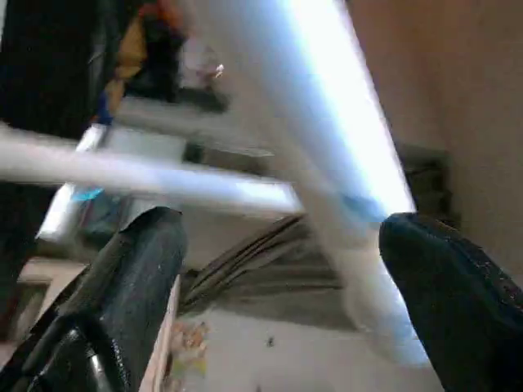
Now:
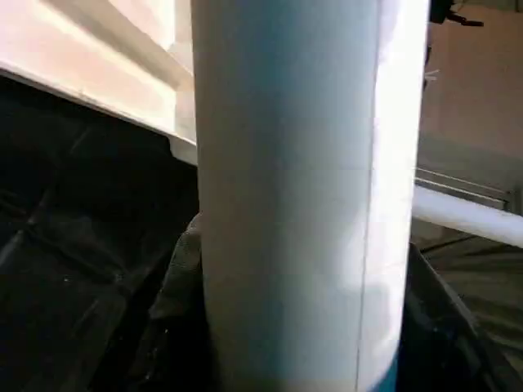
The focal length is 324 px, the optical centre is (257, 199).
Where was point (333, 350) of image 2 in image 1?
out of view
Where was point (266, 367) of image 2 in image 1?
out of view
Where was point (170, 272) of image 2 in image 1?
on the gripper
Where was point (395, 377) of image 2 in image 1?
out of view
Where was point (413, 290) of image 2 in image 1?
on the gripper
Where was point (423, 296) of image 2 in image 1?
on the gripper
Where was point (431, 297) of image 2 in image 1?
on the gripper
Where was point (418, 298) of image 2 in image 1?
on the gripper
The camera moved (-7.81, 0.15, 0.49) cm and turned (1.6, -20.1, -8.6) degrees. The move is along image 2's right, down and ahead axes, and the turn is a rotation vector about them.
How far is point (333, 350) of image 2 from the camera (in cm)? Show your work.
Match in image 1: out of view, so can't triangulate
Depth ~ 6.0 cm
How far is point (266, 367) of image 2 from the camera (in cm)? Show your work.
Match in image 1: out of view, so can't triangulate
Depth ~ 6.2 cm
